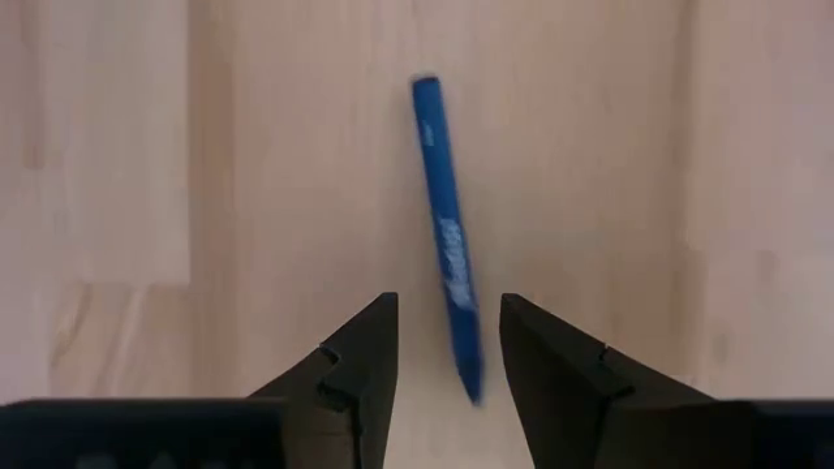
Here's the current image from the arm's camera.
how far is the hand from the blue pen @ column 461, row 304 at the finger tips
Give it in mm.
around 3 mm

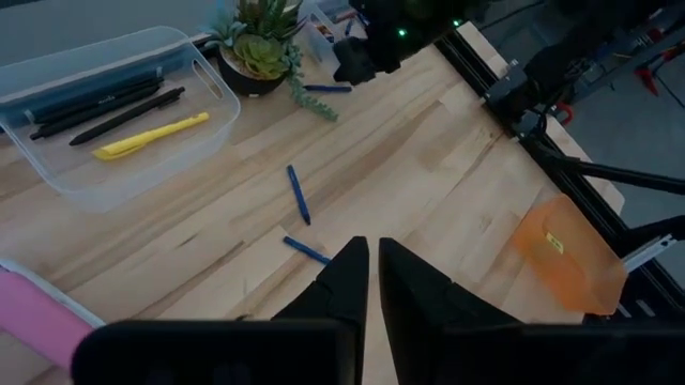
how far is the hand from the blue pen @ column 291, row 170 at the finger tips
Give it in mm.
around 386 mm

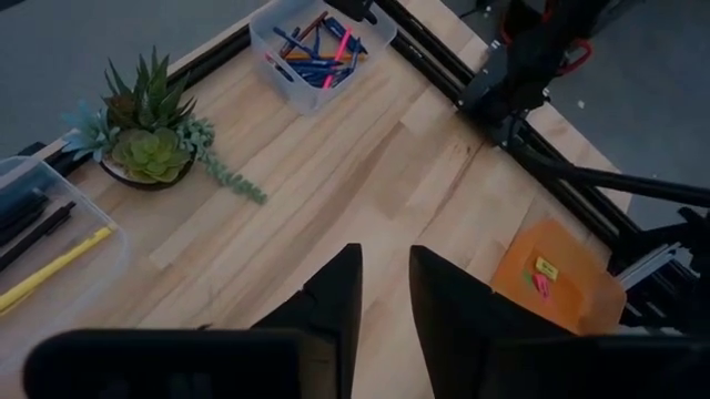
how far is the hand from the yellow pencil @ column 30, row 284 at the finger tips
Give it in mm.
around 430 mm

